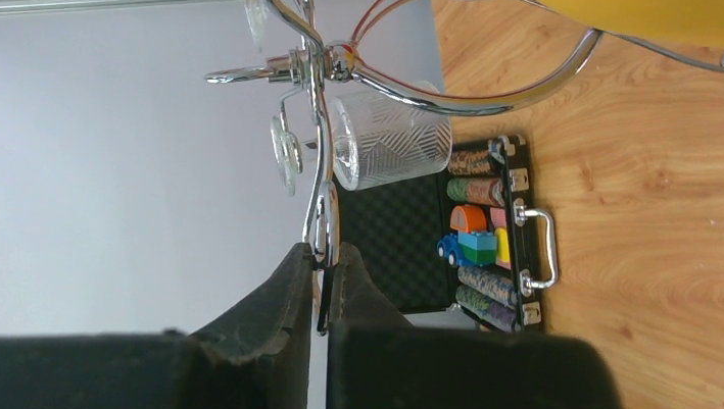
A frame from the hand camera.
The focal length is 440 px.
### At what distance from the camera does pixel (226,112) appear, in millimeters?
801

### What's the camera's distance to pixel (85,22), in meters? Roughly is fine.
0.74

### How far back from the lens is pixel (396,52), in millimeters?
873

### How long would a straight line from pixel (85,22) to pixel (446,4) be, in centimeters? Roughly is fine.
64

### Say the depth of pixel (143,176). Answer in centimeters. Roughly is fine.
77

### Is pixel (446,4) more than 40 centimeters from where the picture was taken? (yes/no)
yes

